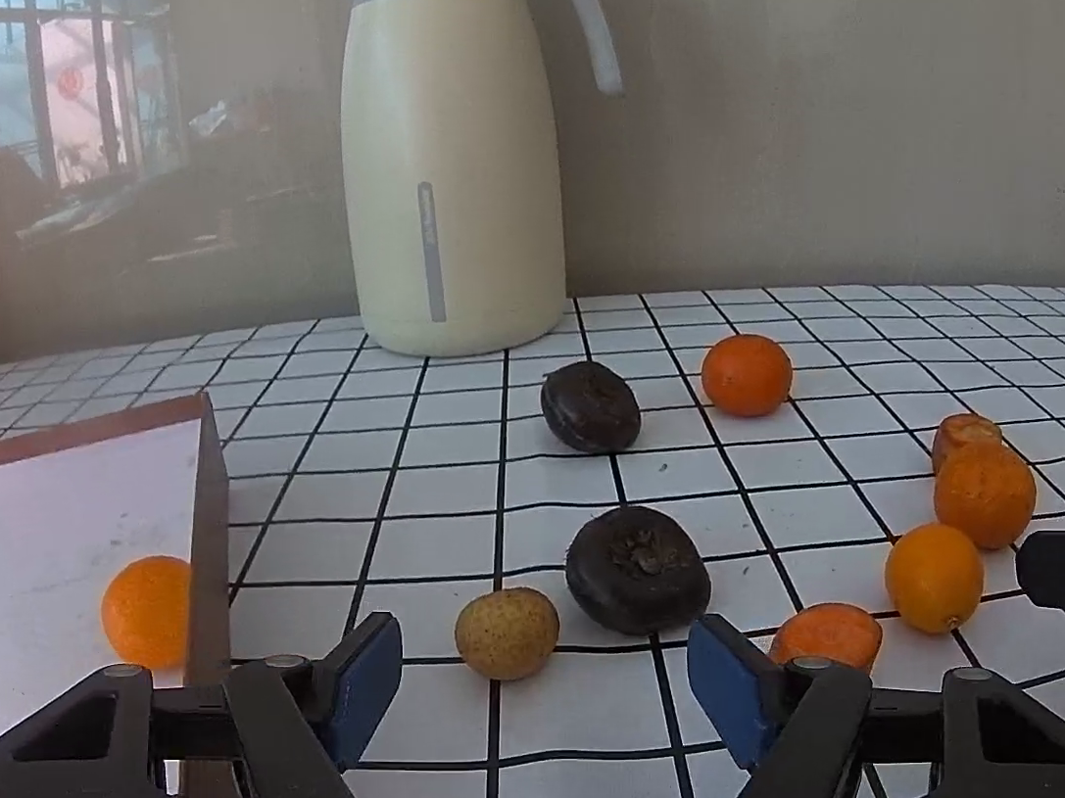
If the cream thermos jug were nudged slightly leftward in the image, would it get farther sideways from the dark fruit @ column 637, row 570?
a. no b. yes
b
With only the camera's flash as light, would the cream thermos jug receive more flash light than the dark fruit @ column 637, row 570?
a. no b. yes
a
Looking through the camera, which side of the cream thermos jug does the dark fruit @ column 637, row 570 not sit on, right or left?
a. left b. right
a
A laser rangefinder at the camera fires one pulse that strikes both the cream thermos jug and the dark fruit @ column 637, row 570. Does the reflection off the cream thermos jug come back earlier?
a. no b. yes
a
